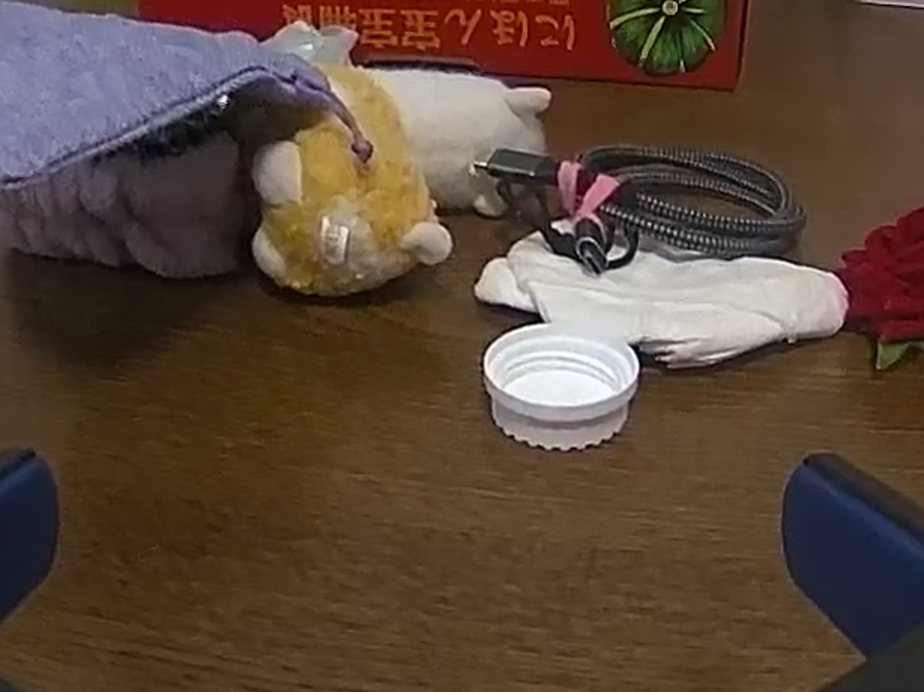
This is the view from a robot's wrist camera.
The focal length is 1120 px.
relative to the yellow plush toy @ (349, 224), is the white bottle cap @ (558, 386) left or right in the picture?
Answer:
right
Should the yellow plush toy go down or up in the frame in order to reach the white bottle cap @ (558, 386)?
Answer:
down
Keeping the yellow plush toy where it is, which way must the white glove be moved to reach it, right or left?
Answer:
left
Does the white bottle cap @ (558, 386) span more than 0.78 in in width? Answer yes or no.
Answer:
yes
